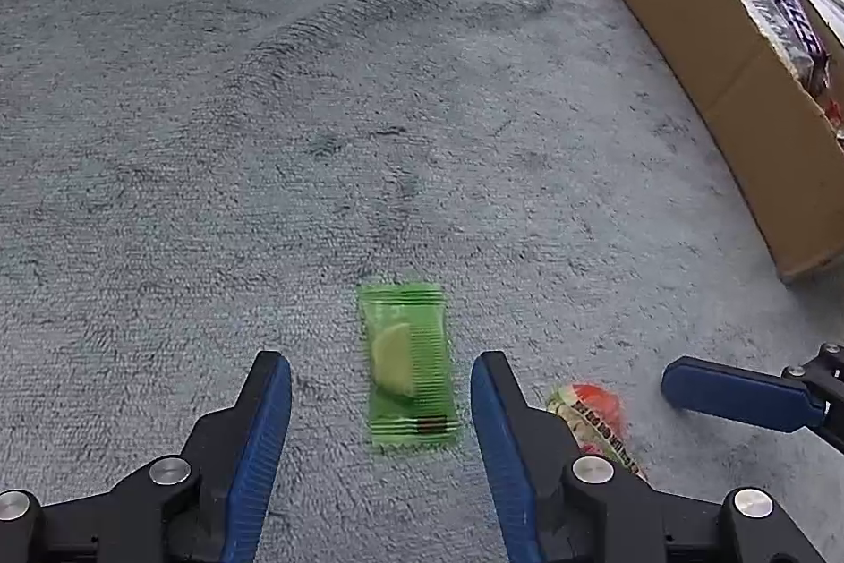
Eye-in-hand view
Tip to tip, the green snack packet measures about 0.046 m.
